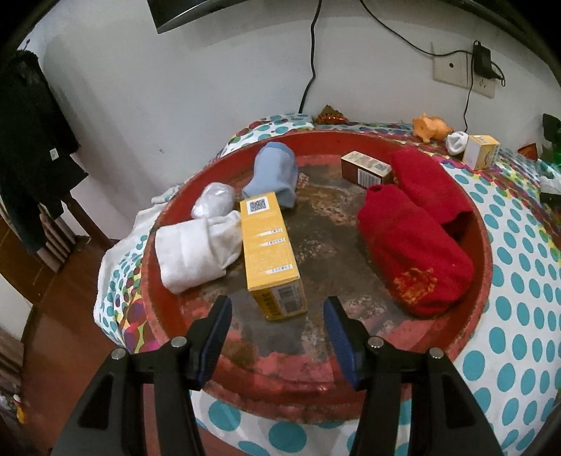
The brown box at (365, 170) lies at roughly 21.5 cm from the camera.
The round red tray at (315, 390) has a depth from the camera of 11.4 cm.
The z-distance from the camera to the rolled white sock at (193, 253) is 16.2 cm.
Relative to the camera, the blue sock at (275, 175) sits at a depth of 20.6 cm.
